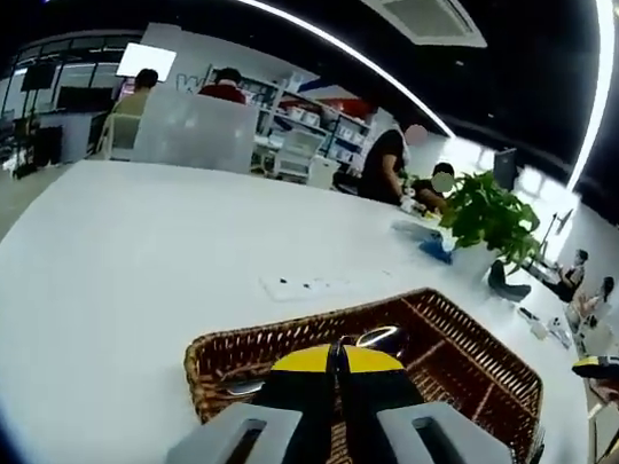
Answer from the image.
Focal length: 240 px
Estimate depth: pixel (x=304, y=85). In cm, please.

351.4 centimeters

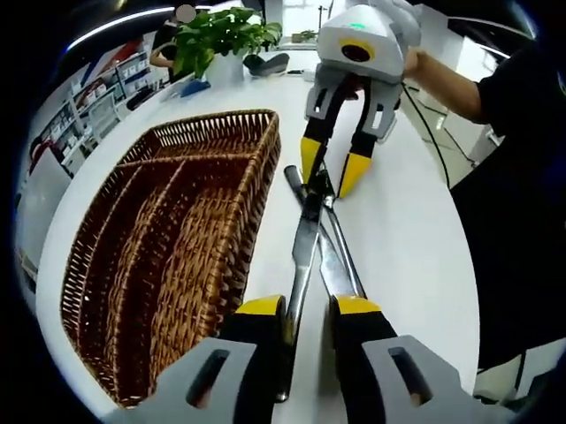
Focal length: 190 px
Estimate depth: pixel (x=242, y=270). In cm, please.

13.4 centimeters

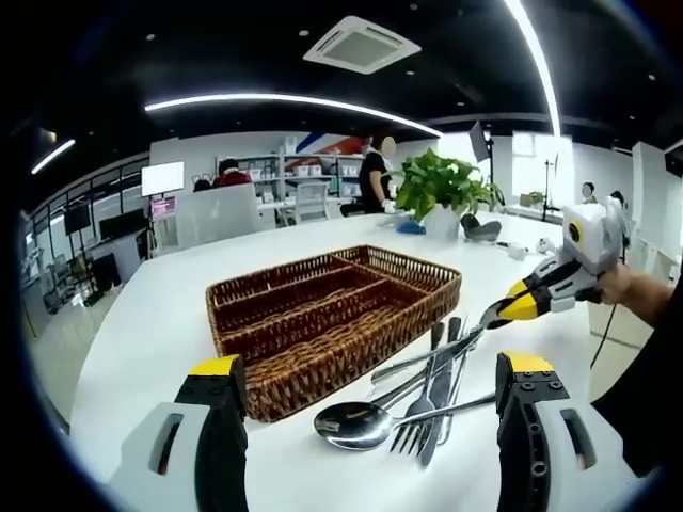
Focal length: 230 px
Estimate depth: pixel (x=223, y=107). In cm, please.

246.8 centimeters

